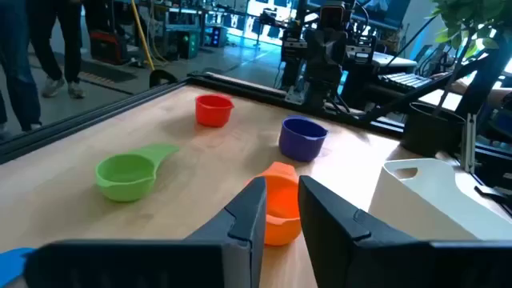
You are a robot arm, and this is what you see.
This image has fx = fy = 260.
Query: Cutting a taut straight cable from the camera to each object, which object, the dark blue cup near <306, 147> or the orange cup near <283, 228>, gets the shorter cable?
Result: The orange cup
Query: If a robot cleared objects in order of distance from the camera, farthest first, would the dark blue cup near <306, 147> be cleared before the orange cup near <283, 228>?
Result: Yes
Query: If the picture loses rows of pixels from its top, does the dark blue cup near <306, 147> outlast the orange cup near <283, 228>?
Result: No
